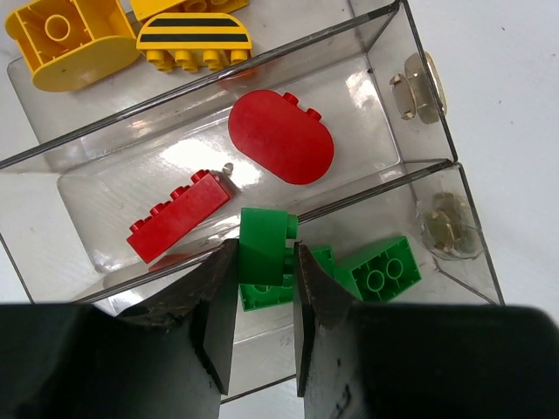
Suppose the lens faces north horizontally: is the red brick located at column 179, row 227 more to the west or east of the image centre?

West.

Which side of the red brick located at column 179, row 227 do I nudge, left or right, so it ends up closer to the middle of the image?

Left.

